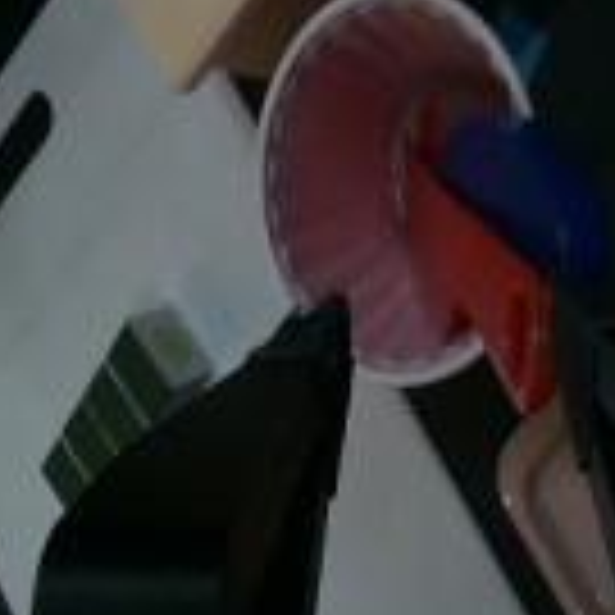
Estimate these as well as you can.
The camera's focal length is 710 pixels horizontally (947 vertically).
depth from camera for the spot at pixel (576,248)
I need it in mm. 169
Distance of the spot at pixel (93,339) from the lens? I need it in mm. 440
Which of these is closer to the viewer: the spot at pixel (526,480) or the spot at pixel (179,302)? spot at pixel (526,480)
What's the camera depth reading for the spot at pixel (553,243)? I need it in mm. 172
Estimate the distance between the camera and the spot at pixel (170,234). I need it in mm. 410
